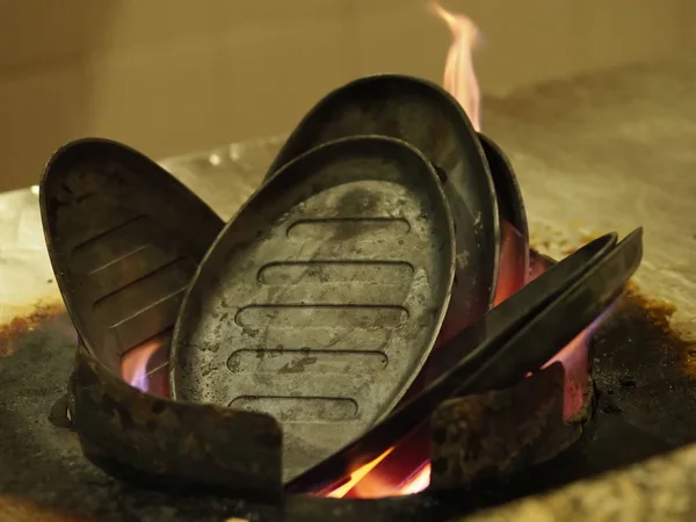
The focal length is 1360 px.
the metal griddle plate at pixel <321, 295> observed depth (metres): 0.90
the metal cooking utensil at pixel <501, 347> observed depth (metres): 0.75
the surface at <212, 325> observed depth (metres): 0.91
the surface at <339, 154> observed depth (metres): 0.97
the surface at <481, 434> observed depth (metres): 0.75
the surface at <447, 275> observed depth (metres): 0.87
